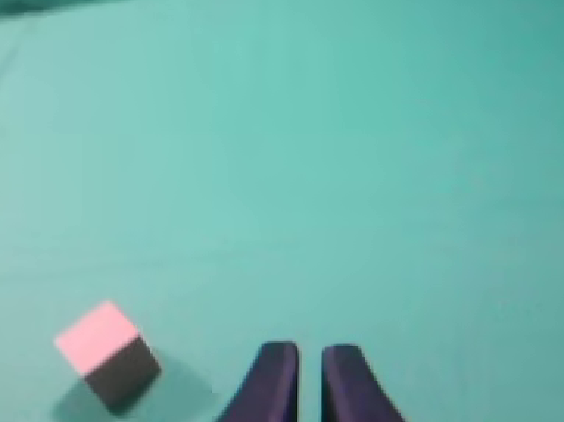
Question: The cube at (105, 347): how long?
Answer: 0.044 m

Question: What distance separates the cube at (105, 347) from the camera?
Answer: 0.318 m

